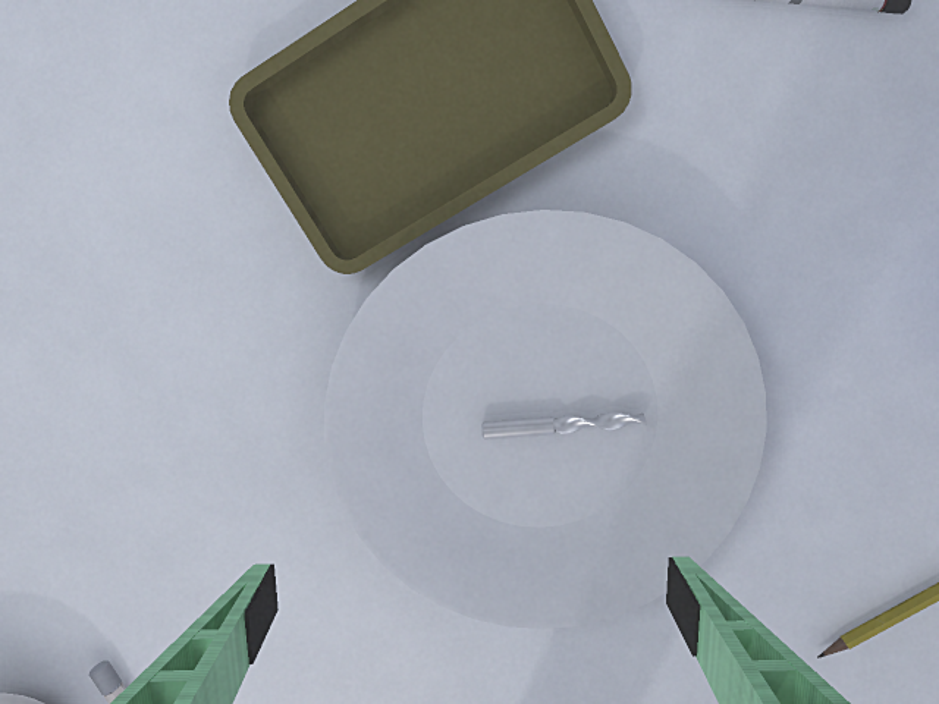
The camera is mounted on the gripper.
Q1. Say which of the plate at column 543, row 355 and the tray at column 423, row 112 is closer to the gripper's fingertips.
A1. The plate

Q2. If the hand keeps moving straight where it points, how far until the fingertips are level with the drill bit? No need to be exact. Don't use digits.
A2. Seventeen centimetres

Q3. Estimate depth: the spot at pixel column 195, row 228. No need to be exact. Don't use digits.
A3. Thirty centimetres

Q4. Identify whether the drill bit is left or right of the gripper in the image.
A4. Right

Q5. how much do we shift the wrist sideways to center the fingers on the spot at pixel column 835, row 563
No need to be exact. Don't use digits.
A5. Eighteen centimetres right

Q6. By how much, and which way, is the spot at pixel column 195, row 228 off to the side of the gripper? No need to be exact. Don't use digits.
A6. Twelve centimetres left

Q7. Work out how far left or right the spot at pixel column 283, row 429 is from the claw. No need to be exact. Don't use digits.
A7. Nine centimetres left

